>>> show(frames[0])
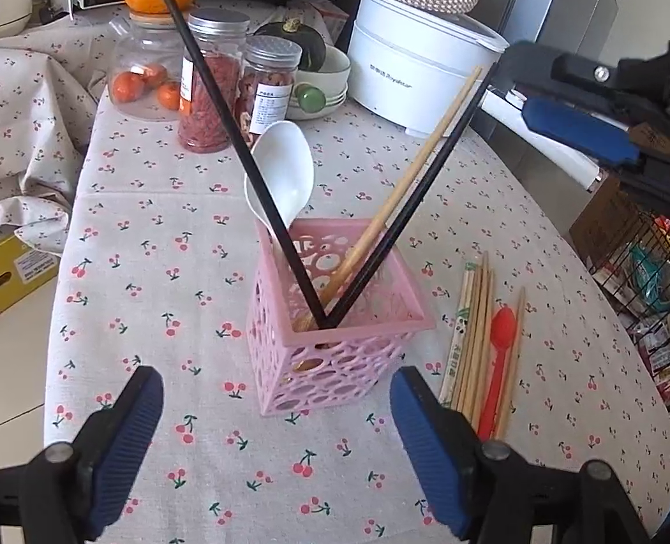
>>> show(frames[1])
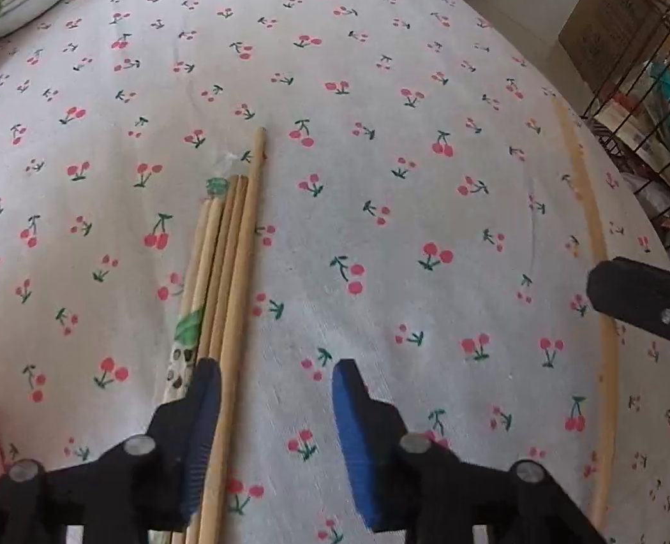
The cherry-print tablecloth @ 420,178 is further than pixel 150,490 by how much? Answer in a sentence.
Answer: Depth difference is 0.123m.
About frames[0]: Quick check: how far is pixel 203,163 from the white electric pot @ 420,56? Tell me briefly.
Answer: 0.305m
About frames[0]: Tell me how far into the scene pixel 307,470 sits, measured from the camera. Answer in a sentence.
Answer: That's 0.216m.
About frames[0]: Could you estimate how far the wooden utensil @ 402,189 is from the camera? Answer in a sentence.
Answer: The wooden utensil @ 402,189 sits about 0.214m away.
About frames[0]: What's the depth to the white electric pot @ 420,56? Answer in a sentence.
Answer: The camera is 0.442m from the white electric pot @ 420,56.
